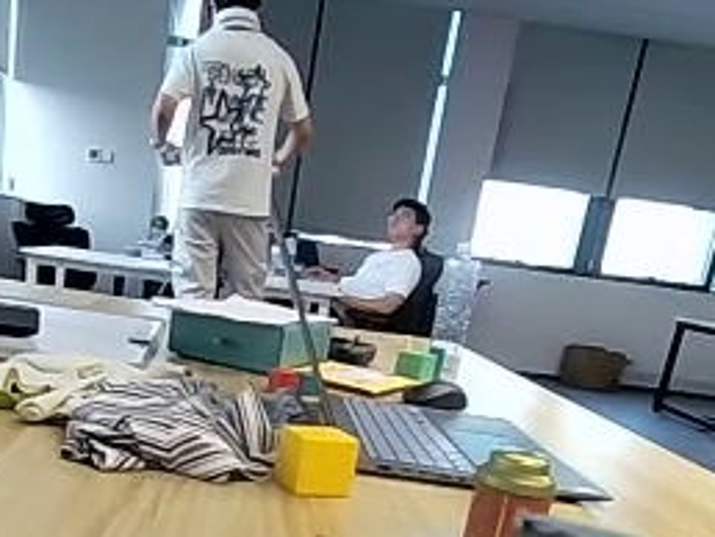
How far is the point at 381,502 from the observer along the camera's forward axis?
1.959 feet

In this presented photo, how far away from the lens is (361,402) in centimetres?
87.4

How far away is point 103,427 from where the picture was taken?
597mm

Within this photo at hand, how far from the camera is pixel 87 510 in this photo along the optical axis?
469mm

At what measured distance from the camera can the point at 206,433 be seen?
615mm

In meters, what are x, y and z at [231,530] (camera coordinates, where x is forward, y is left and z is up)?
(0.481, 0.073, -0.155)

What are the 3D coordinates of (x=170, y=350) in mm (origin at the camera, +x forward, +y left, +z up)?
(1130, 253, -107)

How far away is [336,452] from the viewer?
596 mm

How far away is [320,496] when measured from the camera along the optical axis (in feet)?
1.910

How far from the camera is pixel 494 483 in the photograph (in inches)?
20.33

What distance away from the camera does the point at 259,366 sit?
43.36 inches

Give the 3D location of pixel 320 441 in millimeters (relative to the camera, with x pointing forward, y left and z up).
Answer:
(589, 24, -121)
